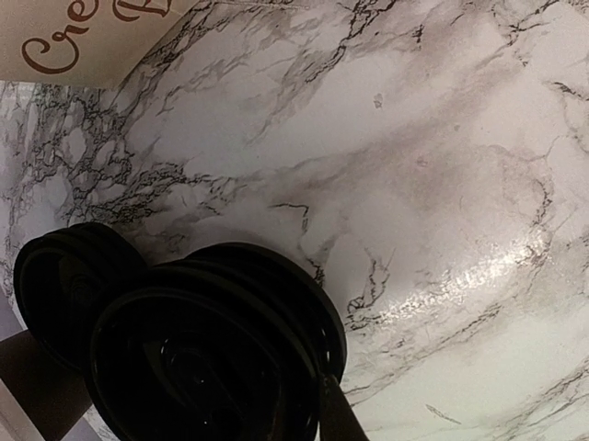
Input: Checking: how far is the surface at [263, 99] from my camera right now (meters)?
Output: approx. 0.120 meters
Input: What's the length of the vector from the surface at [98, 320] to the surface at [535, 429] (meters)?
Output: approx. 0.230 meters
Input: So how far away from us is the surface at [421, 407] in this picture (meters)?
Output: approx. 0.138 meters
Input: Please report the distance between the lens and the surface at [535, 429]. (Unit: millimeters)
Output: approx. 122 millimeters
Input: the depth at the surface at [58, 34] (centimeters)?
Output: approx. 7.6 centimeters
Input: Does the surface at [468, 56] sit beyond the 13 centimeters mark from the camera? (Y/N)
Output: N
